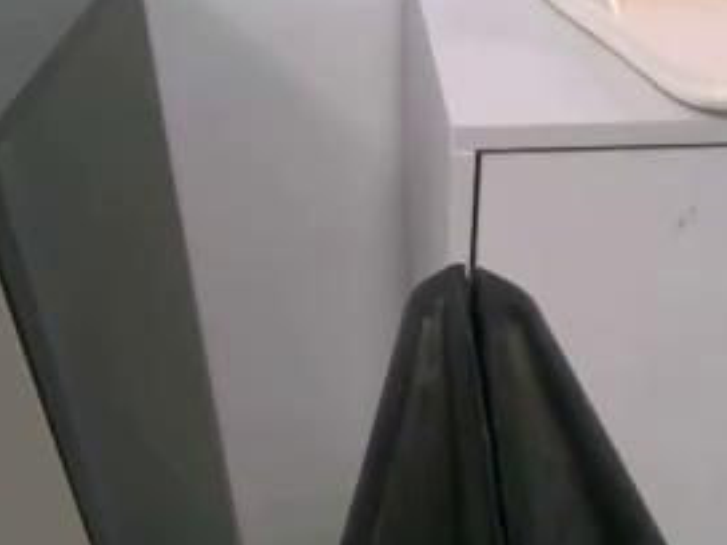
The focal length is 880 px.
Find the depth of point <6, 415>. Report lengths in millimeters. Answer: 413
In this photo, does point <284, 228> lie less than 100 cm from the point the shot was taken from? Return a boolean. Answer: true
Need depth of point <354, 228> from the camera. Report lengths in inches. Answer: 26.3
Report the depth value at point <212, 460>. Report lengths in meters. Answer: 0.690
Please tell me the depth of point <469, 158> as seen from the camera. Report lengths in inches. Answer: 14.6
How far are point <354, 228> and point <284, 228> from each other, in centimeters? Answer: 5.2
